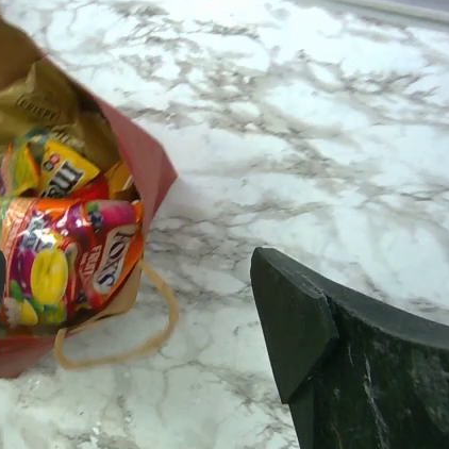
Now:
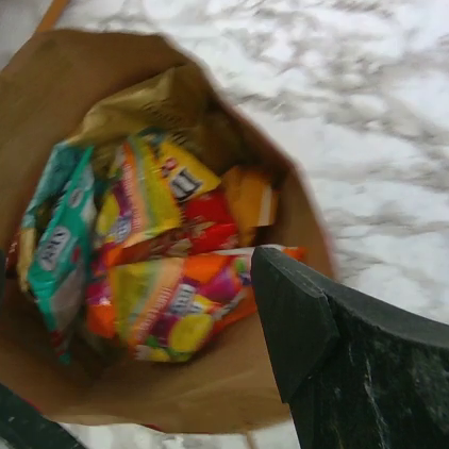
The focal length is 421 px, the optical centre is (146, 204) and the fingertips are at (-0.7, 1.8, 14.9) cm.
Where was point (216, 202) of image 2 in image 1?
[99, 190]
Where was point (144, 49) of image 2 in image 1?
[7, 44]
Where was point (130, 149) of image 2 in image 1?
[13, 144]
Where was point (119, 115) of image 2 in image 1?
[2, 114]
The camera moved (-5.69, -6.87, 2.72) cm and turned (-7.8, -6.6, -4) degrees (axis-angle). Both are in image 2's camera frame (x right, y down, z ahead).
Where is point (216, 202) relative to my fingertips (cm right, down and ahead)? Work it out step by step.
In image 1: (99, 190)
Lens distortion: small
With the camera's turn undone = (99, 190) rotated by (7.8, 6.6, 4) degrees = (151, 131)
Parallax in y = 131 − 202 = -71 px
Pixels from centre = 131 − 204 = -73 px
Depth = (focal length × move down − pixels from centre × move ahead) / parallax = (421 × (-6.87) − (-73) × 2.72) / (-71) = (-2892.27 − (-198.56)) / (-71) = -2693.71 / (-71) = 37.9 cm
Right of the camera = (x − centre x) × depth / focal length = (216 − 146) × 37.9 / 421 = 6.3 cm
Down from the camera = (y − centre y) × depth / focal length = (202 − 204) × 37.9 / 421 = -0.2 cm
From the fingertips = (right, down, depth) − fingertips = (6.3, -0.2, 37.9) − (-0.7, 1.8, 14.9) = (7.0, -2.0, 23.0) cm
Between the fingers? no
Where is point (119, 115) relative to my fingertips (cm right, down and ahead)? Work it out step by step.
In image 1: (2, 114)
Lens distortion: small
With the camera's turn undone = (2, 114) rotated by (7.8, 6.6, 4) degrees = (58, 47)
Parallax in y = 47 − 115 = -68 px
Pixels from centre = 47 − 204 = -157 px
Depth = (focal length × move down − pixels from centre × move ahead) / parallax = (421 × (-6.87) − (-157) × 2.72) / (-68) = (-2892.27 − (-427.04)) / (-68) = -2465.23 / (-68) = 36.3 cm
Right of the camera = (x − centre x) × depth / focal length = (119 − 146) × 36.3 / 421 = -2.3 cm
Down from the camera = (y − centre y) × depth / focal length = (115 − 204) × 36.3 / 421 = -7.7 cm
From the fingertips = (right, down, depth) − fingertips = (-2.3, -7.7, 36.3) − (-0.7, 1.8, 14.9) = (-1.6, -9.5, 21.4) cm
Between the fingers? no
